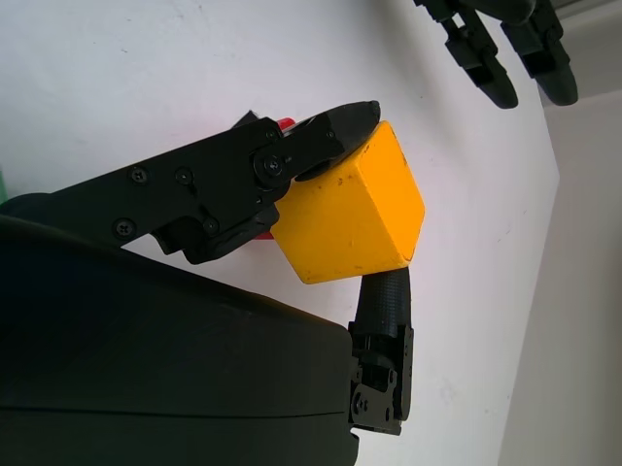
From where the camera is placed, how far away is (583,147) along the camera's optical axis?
2.852 ft

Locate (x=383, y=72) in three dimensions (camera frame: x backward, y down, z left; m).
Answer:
(-0.337, -0.143, -0.057)

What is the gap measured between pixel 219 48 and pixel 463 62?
0.662ft

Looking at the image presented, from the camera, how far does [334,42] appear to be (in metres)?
0.29

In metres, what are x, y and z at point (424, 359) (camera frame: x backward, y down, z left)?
(-0.392, 0.130, -0.108)

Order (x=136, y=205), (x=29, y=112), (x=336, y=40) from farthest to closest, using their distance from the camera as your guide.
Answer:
1. (x=336, y=40)
2. (x=29, y=112)
3. (x=136, y=205)

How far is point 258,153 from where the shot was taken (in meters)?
0.09

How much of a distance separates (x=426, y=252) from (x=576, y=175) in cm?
66.2

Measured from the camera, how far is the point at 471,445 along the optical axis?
0.49 metres

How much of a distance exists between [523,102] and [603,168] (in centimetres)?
34.6

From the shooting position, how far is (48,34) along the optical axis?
15.8cm

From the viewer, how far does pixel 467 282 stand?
1.557 ft

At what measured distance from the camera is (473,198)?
489 millimetres

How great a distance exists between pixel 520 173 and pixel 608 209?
0.32 metres

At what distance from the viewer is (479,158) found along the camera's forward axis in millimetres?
505

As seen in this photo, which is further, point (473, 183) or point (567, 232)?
point (567, 232)

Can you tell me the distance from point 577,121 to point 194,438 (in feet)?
3.58

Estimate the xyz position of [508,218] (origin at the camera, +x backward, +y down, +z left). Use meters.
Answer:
(-0.590, -0.023, -0.294)

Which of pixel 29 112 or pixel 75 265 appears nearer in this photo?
pixel 75 265

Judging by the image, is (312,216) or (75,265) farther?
(312,216)

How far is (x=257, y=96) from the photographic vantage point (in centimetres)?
23.7

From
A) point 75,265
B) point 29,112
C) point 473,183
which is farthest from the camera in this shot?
point 473,183

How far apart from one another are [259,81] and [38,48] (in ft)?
0.38
